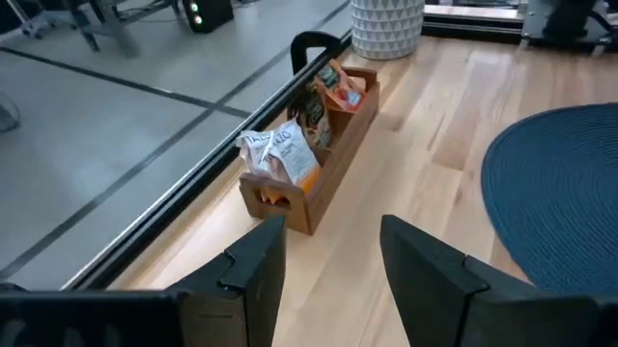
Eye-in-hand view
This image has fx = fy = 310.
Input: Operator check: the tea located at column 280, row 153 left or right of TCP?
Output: Left!
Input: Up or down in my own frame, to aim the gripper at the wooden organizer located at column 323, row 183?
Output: It's down in the gripper's frame.
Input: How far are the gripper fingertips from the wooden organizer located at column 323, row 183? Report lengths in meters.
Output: Around 0.215 metres, I'd say.
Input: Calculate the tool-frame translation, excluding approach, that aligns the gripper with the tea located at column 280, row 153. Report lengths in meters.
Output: Move 0.042 metres to the left and 0.031 metres down.
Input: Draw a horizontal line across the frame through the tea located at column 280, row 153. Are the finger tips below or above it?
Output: The finger tips appear below the tea located at column 280, row 153 in the frame.
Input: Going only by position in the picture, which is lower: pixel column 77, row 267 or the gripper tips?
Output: In the picture, pixel column 77, row 267 appears lower than the gripper tips.
